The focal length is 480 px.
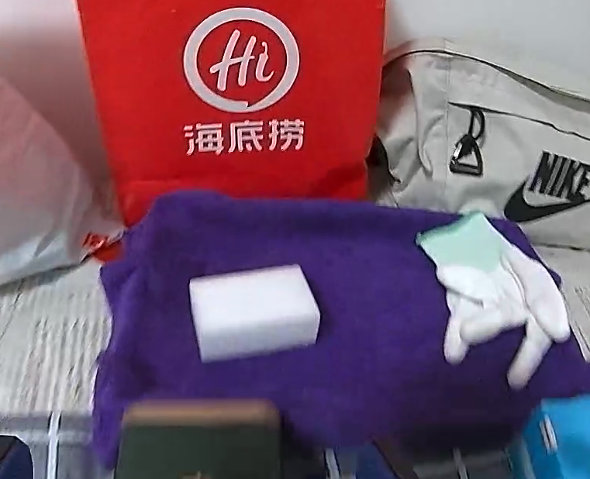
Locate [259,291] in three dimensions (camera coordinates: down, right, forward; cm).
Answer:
(3.4, -2.4, 31.7)

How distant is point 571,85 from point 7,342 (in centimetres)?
57.9

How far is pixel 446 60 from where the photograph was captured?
1.328 feet

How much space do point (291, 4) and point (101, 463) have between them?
326mm

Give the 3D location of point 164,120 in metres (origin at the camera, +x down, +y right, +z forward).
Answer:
(-0.095, -0.098, 0.357)

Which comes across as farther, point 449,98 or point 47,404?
point 449,98

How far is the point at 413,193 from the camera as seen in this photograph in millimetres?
455

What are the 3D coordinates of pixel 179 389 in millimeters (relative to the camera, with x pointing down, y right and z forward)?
(91, -69, 272)

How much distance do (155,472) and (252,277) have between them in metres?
0.16

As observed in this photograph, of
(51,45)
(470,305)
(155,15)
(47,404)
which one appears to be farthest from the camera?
(51,45)

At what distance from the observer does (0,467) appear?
3.03 inches

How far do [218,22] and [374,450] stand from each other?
0.30 metres

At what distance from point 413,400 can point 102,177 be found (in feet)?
1.05

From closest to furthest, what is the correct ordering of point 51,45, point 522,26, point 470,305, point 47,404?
point 47,404 → point 470,305 → point 51,45 → point 522,26

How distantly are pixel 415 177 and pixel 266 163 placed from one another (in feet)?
0.49

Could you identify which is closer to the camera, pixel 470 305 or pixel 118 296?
pixel 118 296

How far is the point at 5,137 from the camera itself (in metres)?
0.28

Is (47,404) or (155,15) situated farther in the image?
(155,15)

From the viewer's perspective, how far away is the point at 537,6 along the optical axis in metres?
0.50

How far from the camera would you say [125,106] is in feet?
1.12

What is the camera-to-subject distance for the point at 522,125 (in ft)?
1.35

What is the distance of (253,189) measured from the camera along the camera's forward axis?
16.15 inches

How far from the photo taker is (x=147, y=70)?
32.7 cm
